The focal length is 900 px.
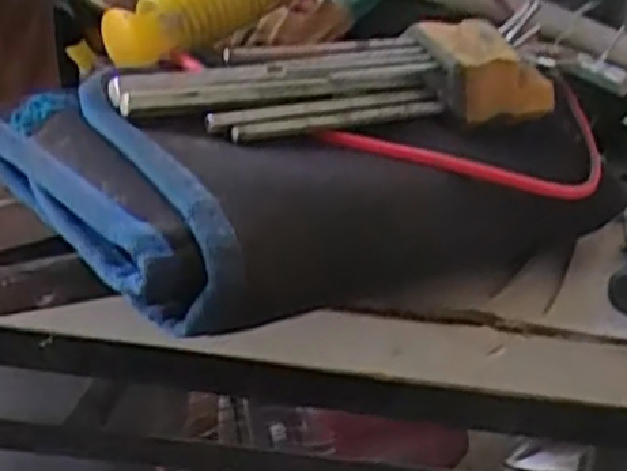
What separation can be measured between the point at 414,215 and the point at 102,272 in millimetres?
105

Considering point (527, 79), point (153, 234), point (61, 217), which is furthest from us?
point (527, 79)

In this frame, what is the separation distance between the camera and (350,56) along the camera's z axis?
338mm

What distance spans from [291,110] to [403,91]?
1.98 inches

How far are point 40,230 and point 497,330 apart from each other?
0.170m

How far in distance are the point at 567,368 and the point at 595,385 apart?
0.011 m

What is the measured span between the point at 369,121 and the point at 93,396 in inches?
9.67

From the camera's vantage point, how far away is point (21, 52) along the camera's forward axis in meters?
0.403

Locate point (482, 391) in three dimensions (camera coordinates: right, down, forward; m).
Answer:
(0.063, 0.058, 0.334)

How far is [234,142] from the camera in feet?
0.989

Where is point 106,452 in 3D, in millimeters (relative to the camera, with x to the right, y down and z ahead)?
(-105, 110, 455)

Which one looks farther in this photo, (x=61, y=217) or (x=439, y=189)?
(x=439, y=189)

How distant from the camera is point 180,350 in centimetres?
33.5

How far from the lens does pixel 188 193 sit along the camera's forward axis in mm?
254

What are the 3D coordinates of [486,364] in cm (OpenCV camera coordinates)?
(6.3, 4.7, 32.9)

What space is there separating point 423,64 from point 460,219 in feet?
0.228

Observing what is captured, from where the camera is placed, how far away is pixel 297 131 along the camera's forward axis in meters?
0.316

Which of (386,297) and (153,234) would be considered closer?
(153,234)

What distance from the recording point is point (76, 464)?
101.5 cm

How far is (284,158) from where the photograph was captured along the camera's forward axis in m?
0.295

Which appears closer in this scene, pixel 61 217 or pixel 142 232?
pixel 142 232

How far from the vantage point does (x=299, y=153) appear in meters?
0.304

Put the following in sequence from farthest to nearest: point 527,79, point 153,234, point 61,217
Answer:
point 527,79 > point 61,217 > point 153,234
